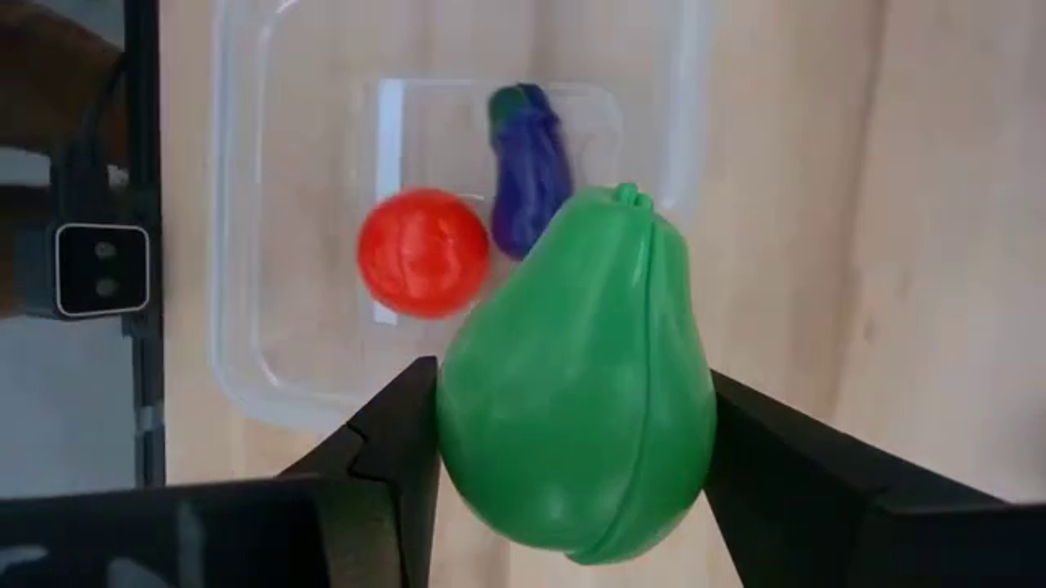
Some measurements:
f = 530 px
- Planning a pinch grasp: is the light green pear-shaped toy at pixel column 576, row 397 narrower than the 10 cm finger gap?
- yep
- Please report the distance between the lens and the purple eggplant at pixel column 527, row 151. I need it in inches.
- 8.1 in
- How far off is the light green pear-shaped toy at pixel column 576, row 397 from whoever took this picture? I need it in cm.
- 7.6 cm
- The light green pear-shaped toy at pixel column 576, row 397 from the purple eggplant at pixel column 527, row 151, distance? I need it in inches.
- 5.9 in
